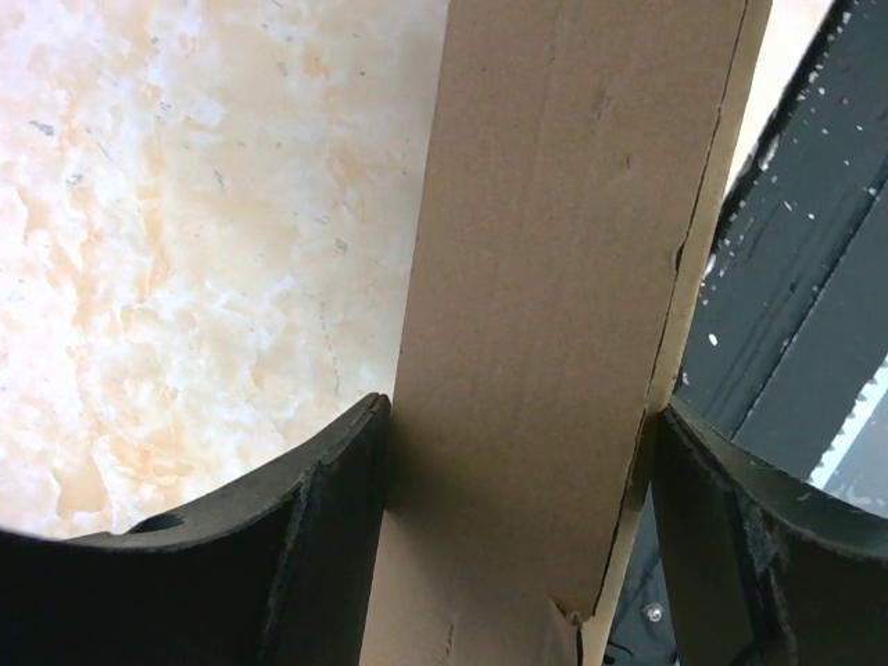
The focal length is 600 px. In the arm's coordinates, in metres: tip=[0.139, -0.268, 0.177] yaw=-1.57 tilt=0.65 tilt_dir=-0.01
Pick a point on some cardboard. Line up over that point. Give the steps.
Cardboard: pixel (594, 89)
Spot straight below the gripper: (520, 410)
Gap right in the image ≈ 0.011 m
Gap up in the image ≈ 0.069 m
Image right, in the arm's axes = (cos(yaw), sin(yaw)) = (cos(-1.57), sin(-1.57)) = (0.001, -1.000)
Image up, in the arm's axes = (-sin(yaw), cos(yaw)) = (1.000, 0.001)
Move = gap right · image right + gap up · image up = 0.011 · (0.001, -1.000) + 0.069 · (1.000, 0.001) = (0.069, -0.011) m
Target = tip + move = (0.139, -0.268) + (0.069, -0.011) = (0.208, -0.279) m
Length of the move = √(0.069² + (-0.011)²) = 0.070 m
Lined up already (within 0.02 m)? 0.070 ≥ 0.02, so no
